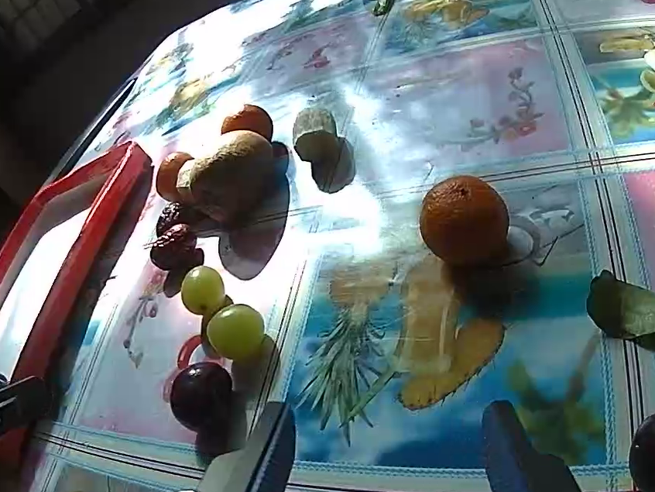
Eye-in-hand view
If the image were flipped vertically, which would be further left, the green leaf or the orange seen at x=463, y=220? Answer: The orange
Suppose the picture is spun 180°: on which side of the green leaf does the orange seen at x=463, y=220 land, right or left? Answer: Right
